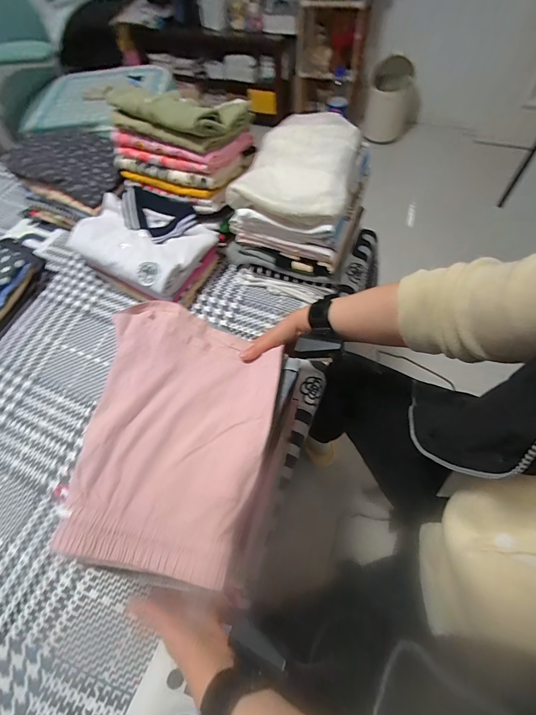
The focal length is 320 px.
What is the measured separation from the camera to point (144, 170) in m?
0.65

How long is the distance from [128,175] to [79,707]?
0.85m

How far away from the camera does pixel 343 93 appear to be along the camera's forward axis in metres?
1.31

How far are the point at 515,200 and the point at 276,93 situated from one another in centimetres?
102.0

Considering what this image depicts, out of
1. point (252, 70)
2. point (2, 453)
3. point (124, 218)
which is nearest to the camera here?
point (2, 453)

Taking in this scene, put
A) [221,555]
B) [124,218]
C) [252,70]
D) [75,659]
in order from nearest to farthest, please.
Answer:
[221,555] → [75,659] → [124,218] → [252,70]

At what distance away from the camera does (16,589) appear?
1.466ft

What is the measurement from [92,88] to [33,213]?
489 millimetres

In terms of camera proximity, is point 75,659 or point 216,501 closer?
point 216,501

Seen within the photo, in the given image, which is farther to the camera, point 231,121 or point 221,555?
point 231,121

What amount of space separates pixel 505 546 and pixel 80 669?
0.51 m

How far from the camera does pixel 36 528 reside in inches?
19.03

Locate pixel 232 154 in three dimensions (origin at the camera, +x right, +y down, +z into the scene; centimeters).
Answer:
(-6.9, -39.6, 63.3)

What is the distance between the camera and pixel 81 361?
2.033ft

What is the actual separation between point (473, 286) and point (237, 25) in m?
1.35

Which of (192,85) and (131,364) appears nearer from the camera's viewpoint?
(131,364)

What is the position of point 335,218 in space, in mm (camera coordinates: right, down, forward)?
(111, -227, 530)

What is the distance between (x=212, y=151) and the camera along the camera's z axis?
575 millimetres

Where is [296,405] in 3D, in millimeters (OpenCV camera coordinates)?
(52, 86, 583)

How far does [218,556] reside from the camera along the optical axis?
0.34 meters

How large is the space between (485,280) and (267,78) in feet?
4.79

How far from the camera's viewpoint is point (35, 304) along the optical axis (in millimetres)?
693

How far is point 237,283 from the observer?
0.68 meters
